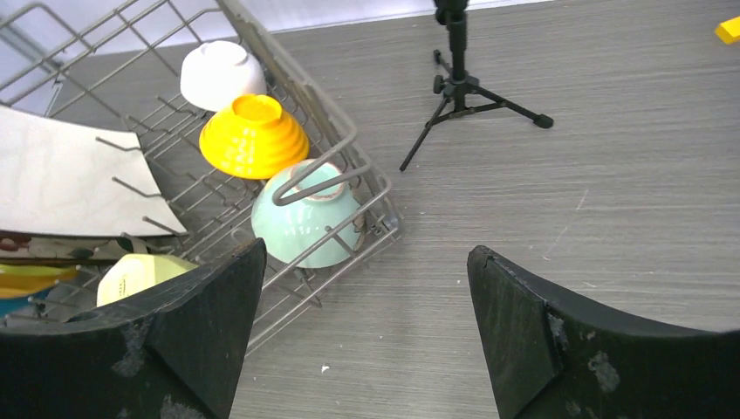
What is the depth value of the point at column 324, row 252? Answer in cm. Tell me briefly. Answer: About 35.7 centimetres from the camera.
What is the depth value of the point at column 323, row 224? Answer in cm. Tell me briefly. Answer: About 34.8 centimetres from the camera.
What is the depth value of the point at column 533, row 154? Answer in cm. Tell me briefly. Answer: About 45.4 centimetres from the camera.
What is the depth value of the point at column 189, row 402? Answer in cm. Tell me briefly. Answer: About 9.1 centimetres from the camera.
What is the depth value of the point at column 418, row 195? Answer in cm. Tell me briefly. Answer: About 46.5 centimetres from the camera.
